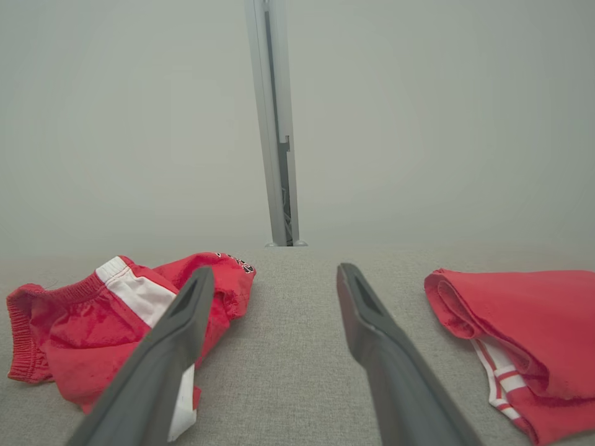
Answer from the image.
Find the depth of pixel (414, 142). Answer in meters.
0.677 m
How far does the camera sit from pixel (493, 144) in meters?
0.666 m
Tell me which of pixel (163, 77) and pixel (265, 358) is more distant from the lens.
pixel (163, 77)
From where this photo was taken, how far away is pixel (535, 178) in meters?
0.685 m
